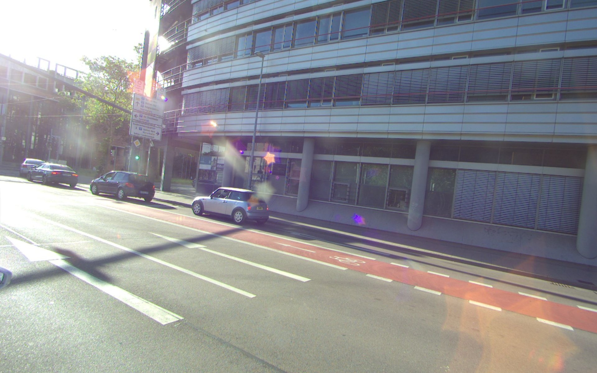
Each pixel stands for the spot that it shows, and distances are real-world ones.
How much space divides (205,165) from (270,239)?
16115mm

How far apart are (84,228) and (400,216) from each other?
40.5 ft

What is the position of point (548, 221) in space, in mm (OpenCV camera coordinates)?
(9793, 1023, 12069)

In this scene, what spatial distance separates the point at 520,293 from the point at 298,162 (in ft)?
42.7

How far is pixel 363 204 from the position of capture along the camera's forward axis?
15.9 m

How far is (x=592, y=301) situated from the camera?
7.19m

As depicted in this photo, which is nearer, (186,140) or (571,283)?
(571,283)

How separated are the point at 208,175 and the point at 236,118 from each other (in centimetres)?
665

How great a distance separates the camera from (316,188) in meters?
17.4

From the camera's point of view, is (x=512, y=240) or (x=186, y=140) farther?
(x=186, y=140)

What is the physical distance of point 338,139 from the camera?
16.0 metres

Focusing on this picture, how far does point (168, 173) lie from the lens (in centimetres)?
2692

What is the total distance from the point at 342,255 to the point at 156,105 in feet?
65.0

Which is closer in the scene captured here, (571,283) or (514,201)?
(571,283)

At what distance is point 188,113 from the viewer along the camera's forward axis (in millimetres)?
22136

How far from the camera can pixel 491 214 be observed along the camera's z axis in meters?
13.0

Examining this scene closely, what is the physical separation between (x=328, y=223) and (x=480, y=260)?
7.08m

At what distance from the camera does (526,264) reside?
10.7 metres

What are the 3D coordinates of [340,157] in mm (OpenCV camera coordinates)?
(2167, -1922, 16372)

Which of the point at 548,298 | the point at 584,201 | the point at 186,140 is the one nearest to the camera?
the point at 548,298

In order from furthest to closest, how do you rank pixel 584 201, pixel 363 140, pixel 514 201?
pixel 363 140
pixel 514 201
pixel 584 201

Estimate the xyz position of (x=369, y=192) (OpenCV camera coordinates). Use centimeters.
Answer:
(356, -10, 1574)

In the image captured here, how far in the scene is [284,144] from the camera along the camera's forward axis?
61.1 feet
